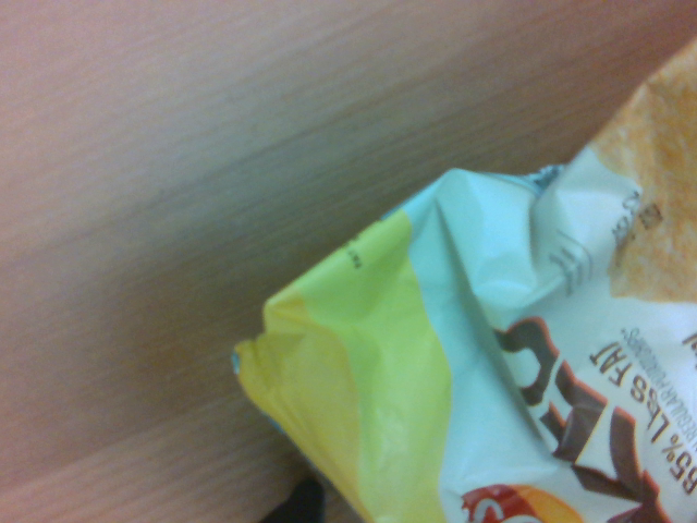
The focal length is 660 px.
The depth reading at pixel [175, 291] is one hundred sixteen millimetres.
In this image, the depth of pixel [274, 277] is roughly one hundred seventeen millimetres.
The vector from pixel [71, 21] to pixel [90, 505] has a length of eighty-four millimetres.
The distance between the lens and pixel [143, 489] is one hundred twenty-two millimetres.
